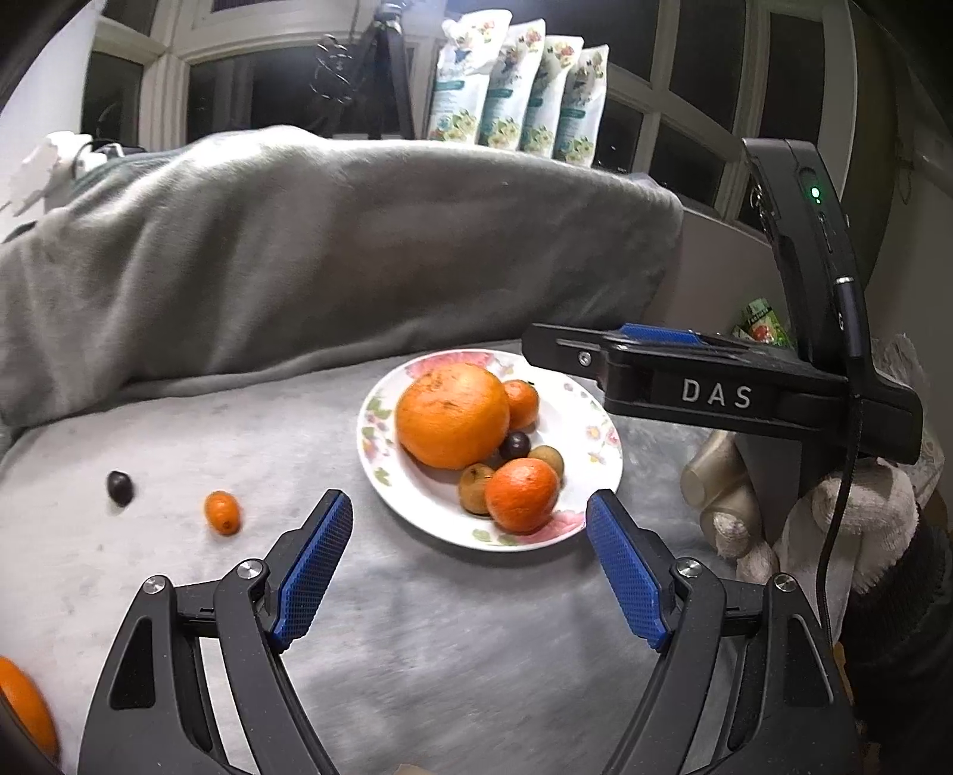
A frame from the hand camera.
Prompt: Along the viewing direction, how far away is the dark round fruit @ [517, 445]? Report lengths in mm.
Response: The dark round fruit @ [517, 445] sits about 245 mm away.

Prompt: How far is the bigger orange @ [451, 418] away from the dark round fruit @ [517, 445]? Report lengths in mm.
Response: Best guess: 61 mm.

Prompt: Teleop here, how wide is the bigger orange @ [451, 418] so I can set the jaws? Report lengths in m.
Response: 0.070 m wide.

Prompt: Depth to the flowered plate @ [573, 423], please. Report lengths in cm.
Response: The camera is 27.1 cm from the flowered plate @ [573, 423].

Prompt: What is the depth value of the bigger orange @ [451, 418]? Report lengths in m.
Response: Close to 0.207 m.

